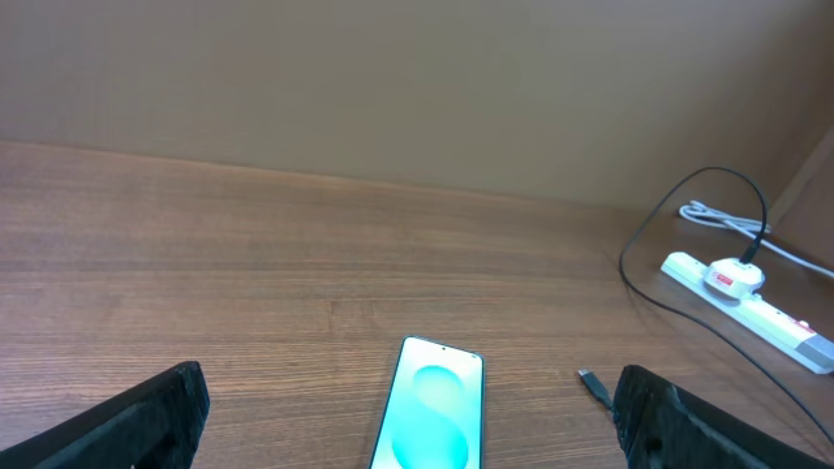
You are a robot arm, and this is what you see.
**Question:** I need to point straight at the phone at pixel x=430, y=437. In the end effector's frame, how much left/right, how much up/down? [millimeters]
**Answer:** 9 millimeters to the right and 168 millimeters down.

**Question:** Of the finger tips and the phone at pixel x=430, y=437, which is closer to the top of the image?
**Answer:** The finger tips.

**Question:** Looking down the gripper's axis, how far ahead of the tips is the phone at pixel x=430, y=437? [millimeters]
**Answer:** 119 millimeters.

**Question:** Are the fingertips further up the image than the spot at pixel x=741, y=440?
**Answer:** Yes.

